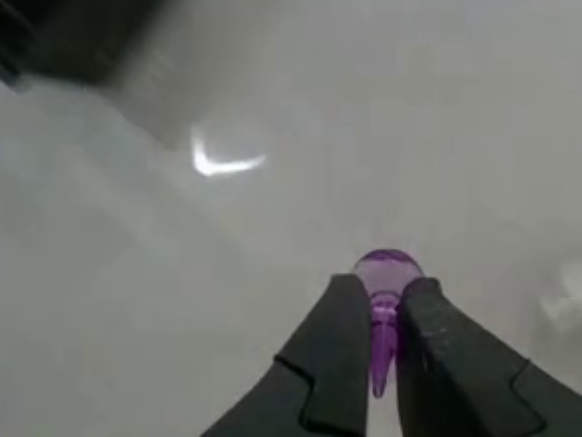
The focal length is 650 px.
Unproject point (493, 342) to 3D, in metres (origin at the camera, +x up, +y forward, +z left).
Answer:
(-0.016, 0.081, -0.026)

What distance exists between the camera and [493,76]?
238 mm

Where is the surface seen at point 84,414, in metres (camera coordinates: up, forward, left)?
(-0.087, 0.296, 0.091)

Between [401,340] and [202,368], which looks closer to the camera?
[401,340]

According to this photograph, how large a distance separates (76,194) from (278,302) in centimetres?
12.3

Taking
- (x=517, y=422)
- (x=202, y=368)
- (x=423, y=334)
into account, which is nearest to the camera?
(x=517, y=422)

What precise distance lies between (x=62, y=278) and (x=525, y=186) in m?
0.214

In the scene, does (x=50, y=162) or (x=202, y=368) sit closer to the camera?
(x=202, y=368)

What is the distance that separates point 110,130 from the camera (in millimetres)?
318

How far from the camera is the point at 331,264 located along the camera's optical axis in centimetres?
25.5

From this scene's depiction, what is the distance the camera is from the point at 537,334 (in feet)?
0.710

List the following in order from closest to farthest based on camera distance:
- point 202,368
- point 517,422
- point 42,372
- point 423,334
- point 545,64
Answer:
point 517,422 → point 423,334 → point 545,64 → point 202,368 → point 42,372

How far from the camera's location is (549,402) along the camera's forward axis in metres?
0.066

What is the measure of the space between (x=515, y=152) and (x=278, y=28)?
118mm

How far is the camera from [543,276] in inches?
8.62

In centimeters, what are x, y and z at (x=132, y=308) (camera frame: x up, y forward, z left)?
(-4.0, 29.5, 7.0)

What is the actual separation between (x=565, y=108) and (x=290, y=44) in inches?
4.65

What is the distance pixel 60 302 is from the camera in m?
0.314

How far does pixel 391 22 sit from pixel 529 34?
0.055m

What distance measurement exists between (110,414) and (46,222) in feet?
0.327

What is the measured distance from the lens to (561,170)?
222 mm

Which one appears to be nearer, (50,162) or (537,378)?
(537,378)

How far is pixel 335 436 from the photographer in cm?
6.1
